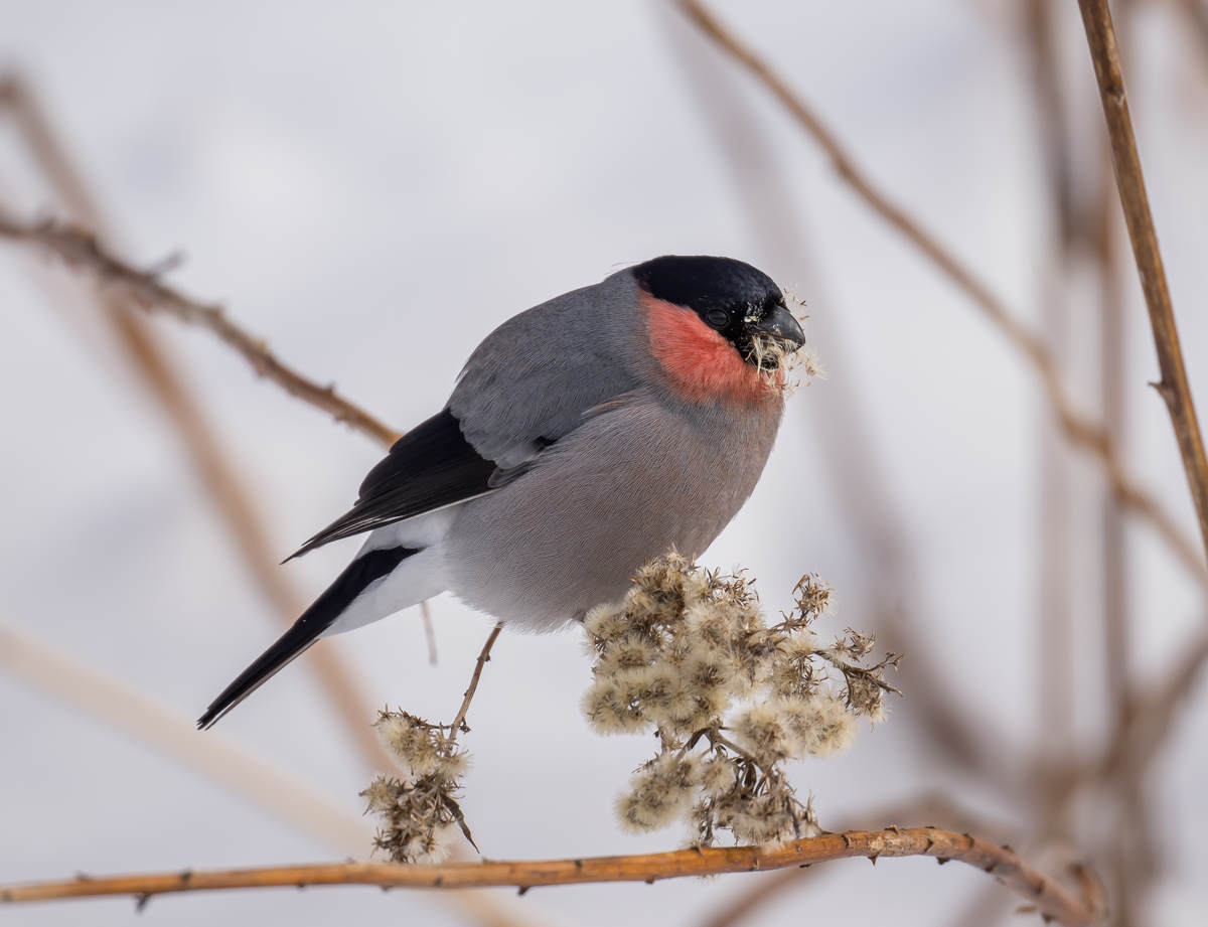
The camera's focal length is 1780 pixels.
What's the z-distance of the dried flower cluster at 724,698 from the camera? I need it in cm. Digits only.
28.5
What's the z-distance of the bird from the camera? I need it in cm. Digits only.
36.8
What's the z-distance of the point at 735,441 from the camera? I need it in cm. Digits only.
36.3
What's the z-distance of the point at 41,143 from the camera? I need it in cm. Digits only.
42.0
What's the z-distance of the point at 1126,782 from the camera? I need it in cm. Digits only.
47.0
What's the z-distance of the point at 733,473 from the camera? I need it in cm. Digits only.
36.2
how far between the dried flower cluster at 724,698 and the point at 733,473
I need it in cm. Digits only.
8.5
